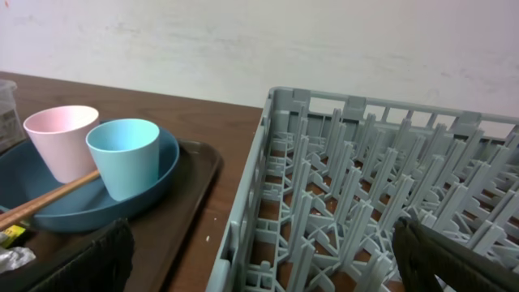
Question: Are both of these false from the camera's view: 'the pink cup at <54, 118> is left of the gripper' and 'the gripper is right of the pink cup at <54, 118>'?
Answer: no

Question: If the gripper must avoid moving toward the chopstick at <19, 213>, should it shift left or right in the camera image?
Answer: right

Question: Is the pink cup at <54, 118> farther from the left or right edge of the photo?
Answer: right

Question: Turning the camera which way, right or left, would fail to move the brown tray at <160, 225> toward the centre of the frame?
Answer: right

